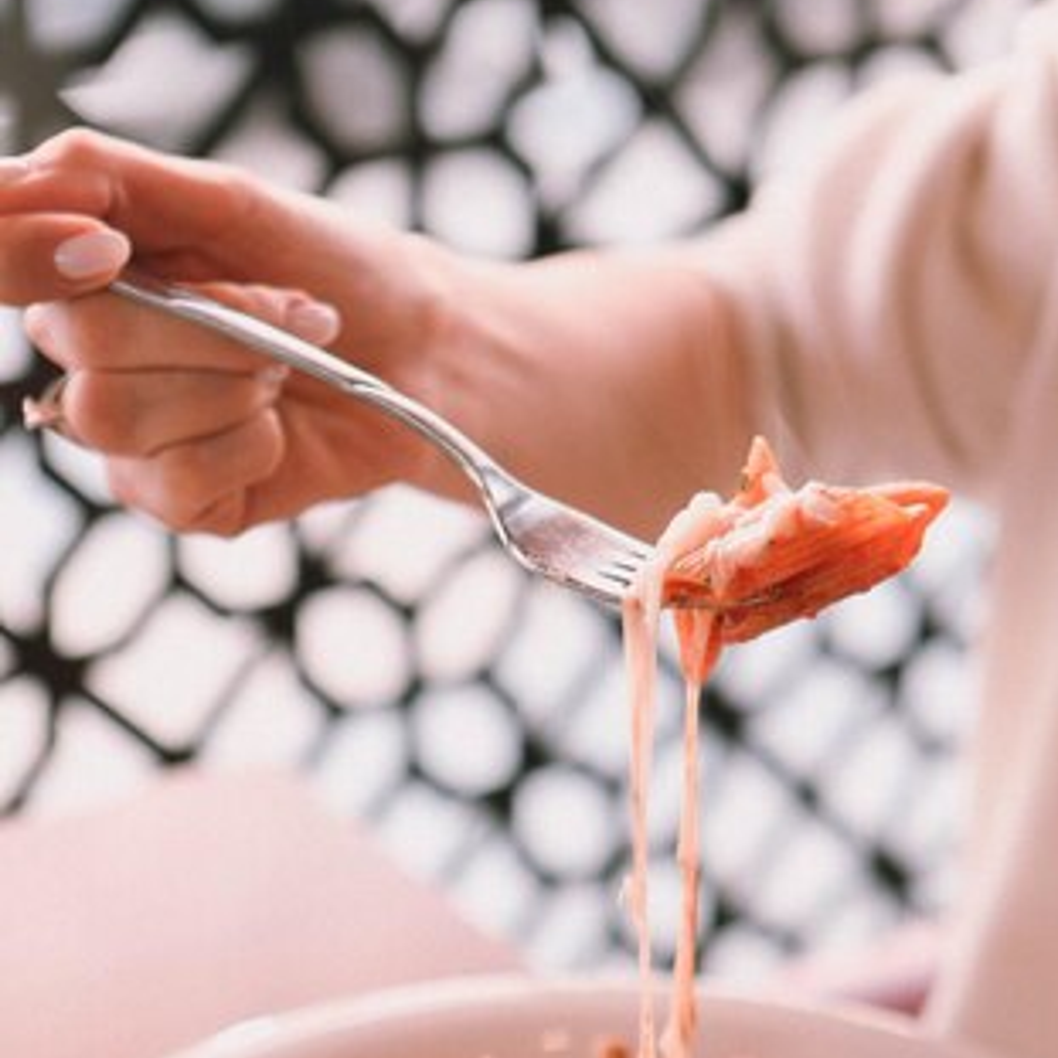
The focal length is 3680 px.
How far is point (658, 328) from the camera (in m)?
1.07
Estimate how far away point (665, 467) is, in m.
1.06
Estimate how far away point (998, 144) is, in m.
1.10
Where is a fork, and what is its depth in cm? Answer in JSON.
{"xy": [498, 491], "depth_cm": 81.7}
